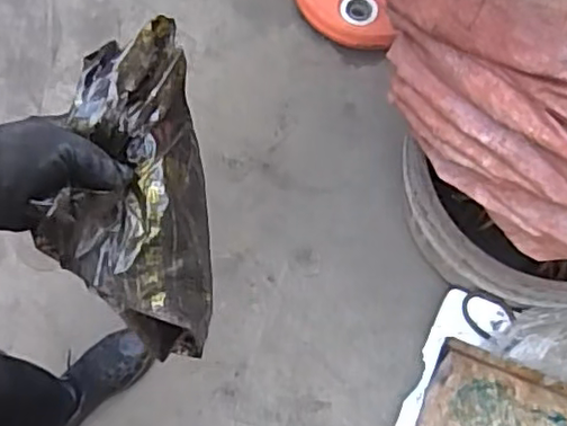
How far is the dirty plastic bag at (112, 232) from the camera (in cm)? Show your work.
Endpoints: (142, 28), (164, 361)
Actual span ≈ 27.7 cm
Span in the image = √((164 − 142)² + (361 − 28)²) = 334 px
Focal length ≈ 690 px
Distance from the camera = focal length × actual span ÷ span in the image = 690 × 27.7 ÷ 334 = 57.2 cm
